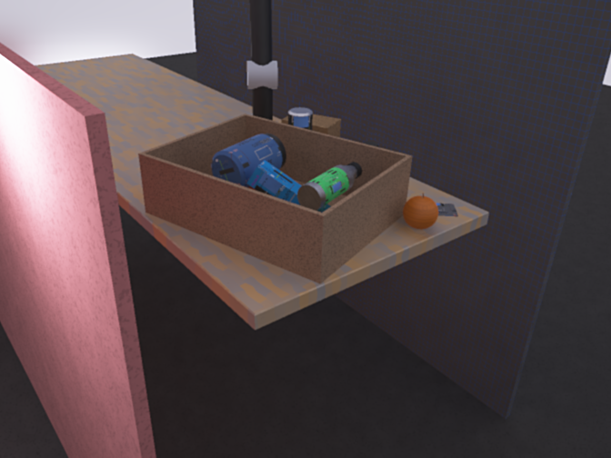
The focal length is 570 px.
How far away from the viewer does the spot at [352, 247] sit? 95.0 cm
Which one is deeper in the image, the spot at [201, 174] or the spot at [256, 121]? The spot at [256, 121]
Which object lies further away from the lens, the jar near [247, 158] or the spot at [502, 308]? The spot at [502, 308]
